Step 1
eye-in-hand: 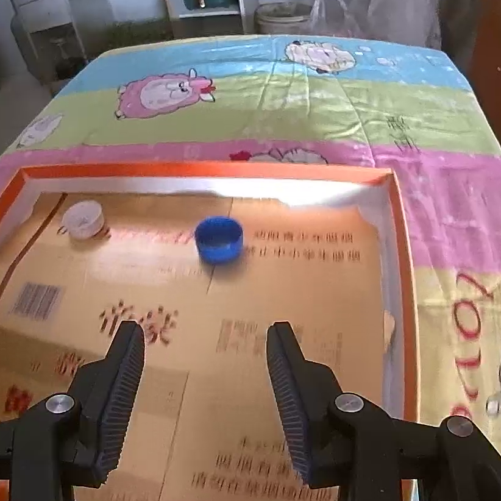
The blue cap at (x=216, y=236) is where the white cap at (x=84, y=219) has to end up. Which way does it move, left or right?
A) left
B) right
B
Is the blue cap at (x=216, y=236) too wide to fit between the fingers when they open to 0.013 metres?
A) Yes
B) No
A
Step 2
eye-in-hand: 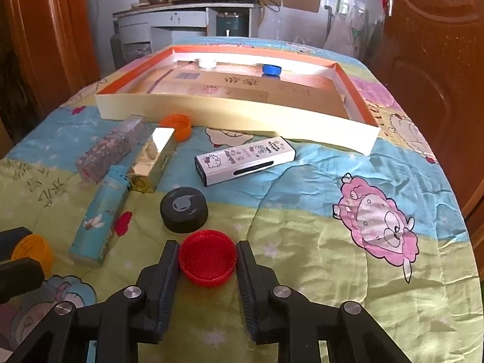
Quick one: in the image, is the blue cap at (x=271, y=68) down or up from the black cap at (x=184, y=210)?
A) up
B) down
A
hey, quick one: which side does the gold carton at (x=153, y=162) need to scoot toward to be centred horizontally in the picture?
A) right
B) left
A
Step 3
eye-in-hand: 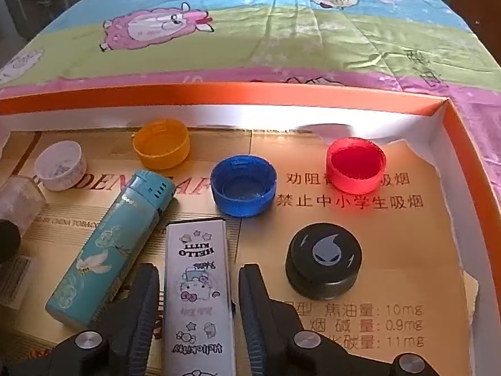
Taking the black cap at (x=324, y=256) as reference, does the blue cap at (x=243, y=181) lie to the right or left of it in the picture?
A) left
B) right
A
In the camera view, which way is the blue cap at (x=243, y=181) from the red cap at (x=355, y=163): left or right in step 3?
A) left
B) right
A
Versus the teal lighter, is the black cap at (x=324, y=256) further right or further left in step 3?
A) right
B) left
A
